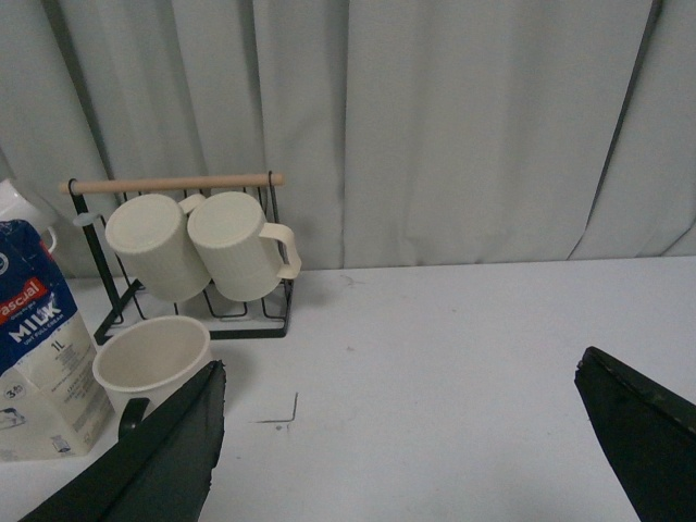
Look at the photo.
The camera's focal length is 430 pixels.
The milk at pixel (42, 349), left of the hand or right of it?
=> left
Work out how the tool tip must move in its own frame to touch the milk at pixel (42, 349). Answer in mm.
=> 248 millimeters to the left, 155 millimeters down, 182 millimeters forward
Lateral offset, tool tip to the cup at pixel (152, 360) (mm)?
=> 197 millimeters to the left
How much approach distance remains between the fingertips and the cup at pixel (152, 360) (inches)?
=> 9.3 inches
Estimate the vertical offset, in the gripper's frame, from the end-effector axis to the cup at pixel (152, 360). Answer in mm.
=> 217 millimeters down
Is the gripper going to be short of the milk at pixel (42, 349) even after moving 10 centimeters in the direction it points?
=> yes
